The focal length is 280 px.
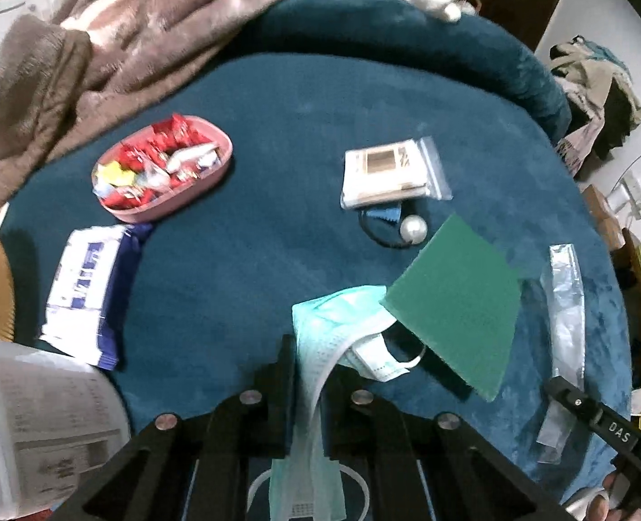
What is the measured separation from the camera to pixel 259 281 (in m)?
0.201

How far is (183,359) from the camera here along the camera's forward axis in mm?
166

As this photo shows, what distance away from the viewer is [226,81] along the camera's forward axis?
362 mm

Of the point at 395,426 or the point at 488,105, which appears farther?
the point at 488,105

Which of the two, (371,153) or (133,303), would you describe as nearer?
(133,303)

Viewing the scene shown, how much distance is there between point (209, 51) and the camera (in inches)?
13.72

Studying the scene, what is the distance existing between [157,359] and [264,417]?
0.435 feet

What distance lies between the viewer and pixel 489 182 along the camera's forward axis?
303mm

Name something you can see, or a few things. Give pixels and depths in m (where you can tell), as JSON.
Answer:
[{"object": "brown blanket", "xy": [109, 45]}, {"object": "round blue cushion", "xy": [267, 253], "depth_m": 0.213}, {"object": "pearl", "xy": [411, 231], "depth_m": 0.228}, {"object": "bagged card packet", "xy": [391, 172], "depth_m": 0.224}, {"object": "white container", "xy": [18, 429]}]

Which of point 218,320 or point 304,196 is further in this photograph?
point 304,196

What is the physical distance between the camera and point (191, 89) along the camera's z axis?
351mm

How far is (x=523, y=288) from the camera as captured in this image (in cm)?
22.5

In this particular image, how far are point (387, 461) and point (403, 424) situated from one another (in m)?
0.015

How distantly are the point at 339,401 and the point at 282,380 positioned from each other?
21 millimetres

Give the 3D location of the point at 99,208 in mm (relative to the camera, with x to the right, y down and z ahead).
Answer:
(-230, -58, 220)

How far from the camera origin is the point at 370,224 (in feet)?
0.783

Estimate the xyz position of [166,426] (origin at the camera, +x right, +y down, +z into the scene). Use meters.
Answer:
(-0.044, 0.047, 0.060)

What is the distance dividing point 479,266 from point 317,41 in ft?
1.647
